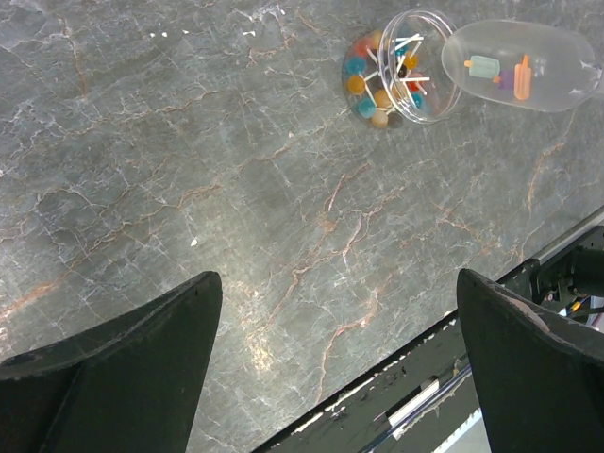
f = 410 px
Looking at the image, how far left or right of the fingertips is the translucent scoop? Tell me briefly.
From here, 13.6 centimetres right.
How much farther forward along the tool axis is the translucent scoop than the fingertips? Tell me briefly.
Approximately 20.5 centimetres.
